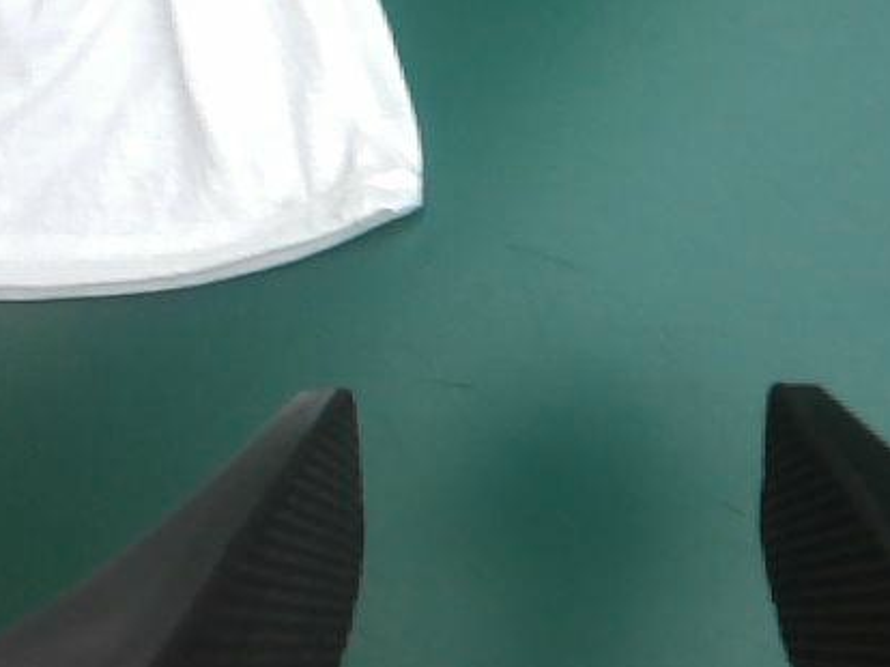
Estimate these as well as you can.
- Left or right of the claw is the cloth near [125, 72]?
- Left
- Give me the range from the camera to the cloth near [125, 72].
- 31.5 cm
